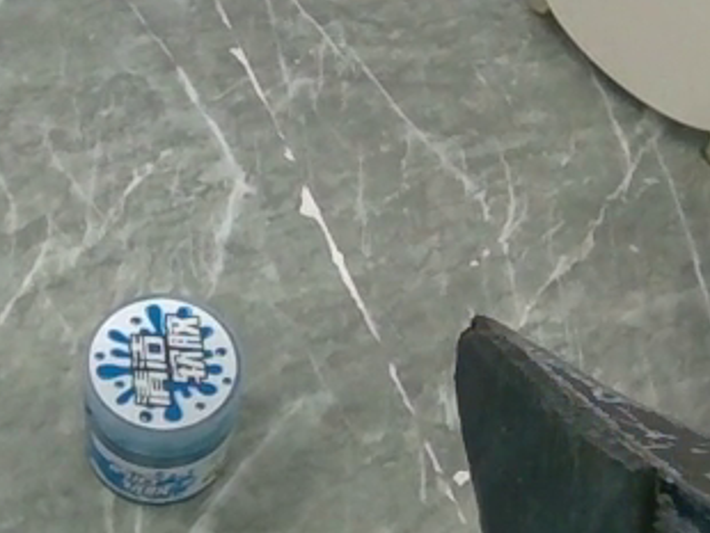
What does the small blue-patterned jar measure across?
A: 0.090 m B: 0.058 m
B
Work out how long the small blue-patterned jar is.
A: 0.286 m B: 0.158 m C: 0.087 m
C
